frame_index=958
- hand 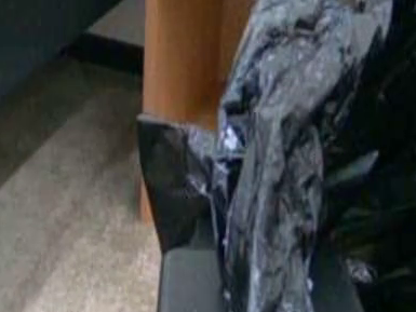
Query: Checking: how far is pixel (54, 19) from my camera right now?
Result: The camera sees pixel (54, 19) at a depth of 66.7 centimetres.
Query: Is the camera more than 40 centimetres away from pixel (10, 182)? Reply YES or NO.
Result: YES
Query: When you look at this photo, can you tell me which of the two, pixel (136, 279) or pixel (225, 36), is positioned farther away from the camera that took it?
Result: In terms of distance to the camera, between pixel (136, 279) and pixel (225, 36) the larger belongs to pixel (225, 36).
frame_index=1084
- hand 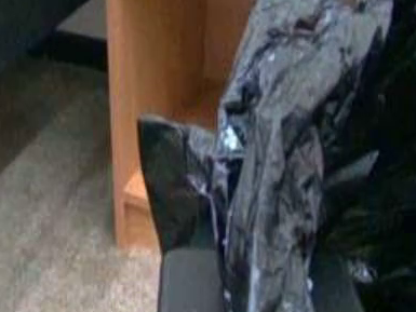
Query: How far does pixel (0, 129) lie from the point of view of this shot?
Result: In this image, the depth of pixel (0, 129) is roughly 87.8 centimetres.
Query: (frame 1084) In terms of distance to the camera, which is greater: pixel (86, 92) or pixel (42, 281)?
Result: Looking at pixel (86, 92) and pixel (42, 281), the one further back is pixel (86, 92).
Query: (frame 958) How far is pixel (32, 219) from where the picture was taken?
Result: From where the picture was taken, pixel (32, 219) is about 75.3 centimetres away.
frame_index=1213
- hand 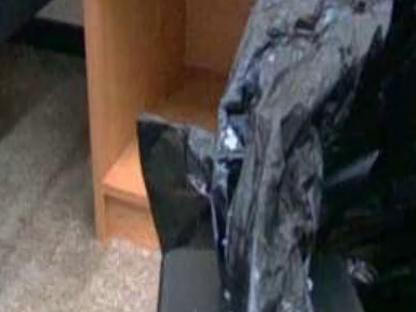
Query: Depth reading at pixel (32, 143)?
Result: Pixel (32, 143) appears at a camera distance of 82.5 centimetres.
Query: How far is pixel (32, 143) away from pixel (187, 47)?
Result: The distance separating pixel (32, 143) and pixel (187, 47) is roughly 27.3 centimetres.
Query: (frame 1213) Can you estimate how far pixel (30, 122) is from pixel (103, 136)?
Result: distance from pixel (103, 136) to pixel (30, 122) is roughly 29.0 centimetres
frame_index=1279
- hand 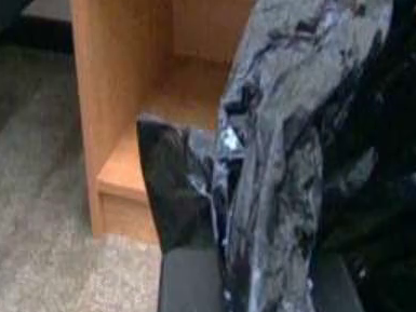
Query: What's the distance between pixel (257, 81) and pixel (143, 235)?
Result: Going straight from pixel (257, 81) to pixel (143, 235) covers 56.5 centimetres.
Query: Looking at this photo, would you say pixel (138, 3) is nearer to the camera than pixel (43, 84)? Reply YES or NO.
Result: YES
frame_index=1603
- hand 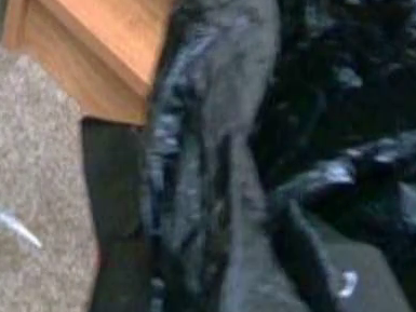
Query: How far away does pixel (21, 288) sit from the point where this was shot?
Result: Pixel (21, 288) appears at a camera distance of 38.0 centimetres.
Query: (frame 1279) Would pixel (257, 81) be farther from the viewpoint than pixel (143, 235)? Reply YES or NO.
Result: NO
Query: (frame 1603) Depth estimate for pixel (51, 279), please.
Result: Looking through the camera, pixel (51, 279) is about 39.5 centimetres away.
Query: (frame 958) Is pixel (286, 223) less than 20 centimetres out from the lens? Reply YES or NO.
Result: YES
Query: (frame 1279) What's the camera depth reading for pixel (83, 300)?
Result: Pixel (83, 300) has a depth from the camera of 60.4 centimetres.
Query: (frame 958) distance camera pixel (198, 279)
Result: From the lens, pixel (198, 279) is about 11.5 centimetres away.
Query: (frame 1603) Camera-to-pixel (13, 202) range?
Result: Pixel (13, 202) lies at roughly 41.6 centimetres from the camera.
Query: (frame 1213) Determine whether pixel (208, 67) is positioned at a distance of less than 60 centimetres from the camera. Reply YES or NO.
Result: NO
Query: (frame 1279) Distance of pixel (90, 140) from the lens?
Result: Relative to the camera, pixel (90, 140) sits at a depth of 62.0 centimetres.
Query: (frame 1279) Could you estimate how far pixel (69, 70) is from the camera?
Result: Pixel (69, 70) has a depth from the camera of 97.7 centimetres.
